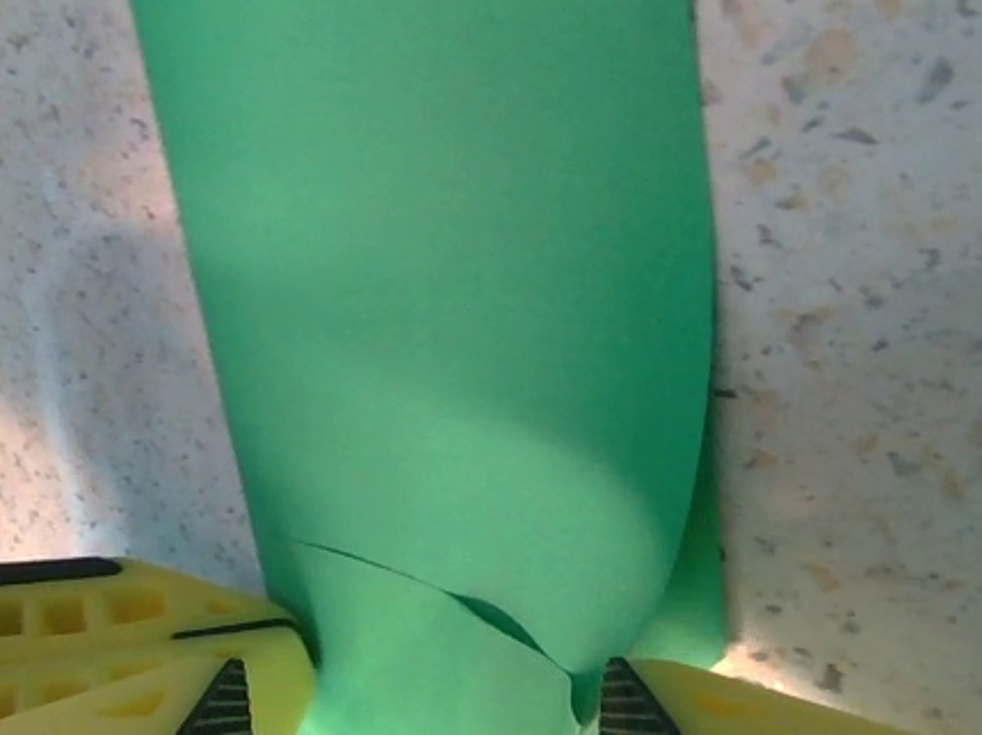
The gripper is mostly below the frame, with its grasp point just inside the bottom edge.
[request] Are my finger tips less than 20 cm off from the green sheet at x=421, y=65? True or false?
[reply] true
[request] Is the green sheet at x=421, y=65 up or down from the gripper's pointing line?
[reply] up
